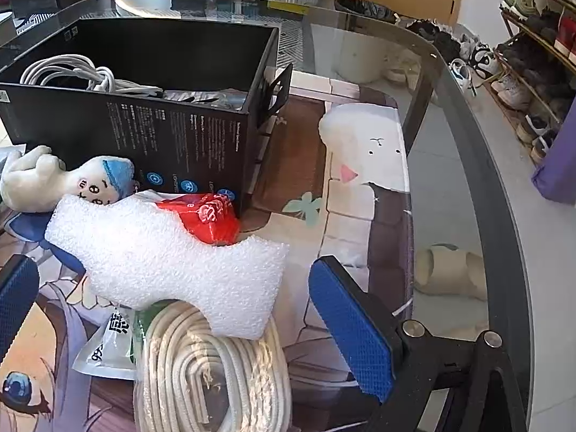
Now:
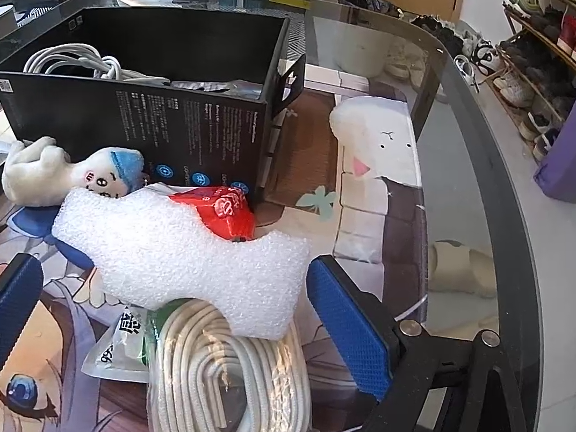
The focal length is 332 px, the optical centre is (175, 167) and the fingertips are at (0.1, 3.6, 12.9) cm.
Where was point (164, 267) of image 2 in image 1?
[147, 269]
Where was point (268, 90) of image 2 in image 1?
[252, 100]
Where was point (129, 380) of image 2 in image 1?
[118, 378]
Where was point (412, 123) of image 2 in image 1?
[402, 129]
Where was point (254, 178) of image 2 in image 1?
[239, 185]
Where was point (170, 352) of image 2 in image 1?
[155, 350]
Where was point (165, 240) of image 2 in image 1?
[149, 245]
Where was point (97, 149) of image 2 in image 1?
[90, 158]
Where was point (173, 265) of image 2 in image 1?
[156, 268]
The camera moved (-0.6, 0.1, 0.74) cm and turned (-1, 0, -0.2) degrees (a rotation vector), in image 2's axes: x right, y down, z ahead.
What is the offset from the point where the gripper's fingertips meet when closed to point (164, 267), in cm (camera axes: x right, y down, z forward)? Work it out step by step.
Match in image 1: (147, 269)
Lens distortion: small
Corrected for the turn = (147, 269) rotated by (1, 0, 0.2) degrees = (147, 263)
Disparity in x = 147 − 164 = -17 px
Pixels from centre = 147 − 175 = -28 px
Depth = (focal length × move right − pixels from centre × move ahead) ÷ disparity = (332 × (-0.6) − (-28) × 0.74) ÷ (-17) = (-199.2 − (-20.72)) ÷ (-17) = -178.48 ÷ (-17) = 10.5 cm
Right of the camera = (x − centre x) × depth ÷ focal length = (164 − 175) × 10.5 ÷ 332 = -0.3 cm
Down from the camera = (y − centre y) × depth ÷ focal length = (267 − 167) × 10.5 ÷ 332 = 3.2 cm
From the fingertips = (right, down, depth) − fingertips = (-0.3, 3.2, 10.5) − (0.1, 3.6, 12.9) = (-0.4, -0.4, -2.4) cm
Is that point where the fingertips would close? yes
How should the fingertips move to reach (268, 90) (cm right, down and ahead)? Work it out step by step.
Match in image 1: (252, 100)
Lens distortion: too large to triangulate
Depth by eye ≈ 14.2 cm
Right of the camera ≈ 4.2 cm
Down from the camera ≈ -3.5 cm
From the fingertips = (right, down, depth) − fingertips = (4.2, -3.5, 14.2) − (0.1, 3.6, 12.9) = (4.1, -7.1, 1.3) cm
Is that point where the fingertips would close? no
